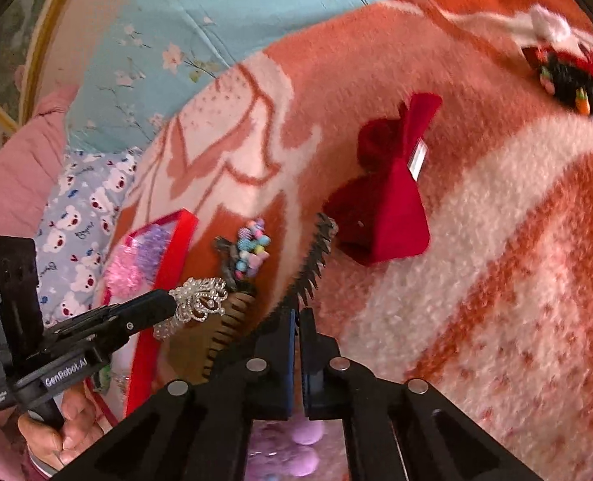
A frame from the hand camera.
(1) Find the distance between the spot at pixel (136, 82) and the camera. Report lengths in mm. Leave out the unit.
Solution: 403
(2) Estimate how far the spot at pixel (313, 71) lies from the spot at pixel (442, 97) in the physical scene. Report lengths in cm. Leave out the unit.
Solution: 21.4
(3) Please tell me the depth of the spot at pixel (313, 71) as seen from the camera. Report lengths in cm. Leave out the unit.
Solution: 30.3
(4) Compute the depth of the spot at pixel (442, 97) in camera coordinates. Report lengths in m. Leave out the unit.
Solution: 0.155
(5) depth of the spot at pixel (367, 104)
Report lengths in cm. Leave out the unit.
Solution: 21.4
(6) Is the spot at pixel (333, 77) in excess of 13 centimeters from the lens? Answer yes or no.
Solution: Yes.
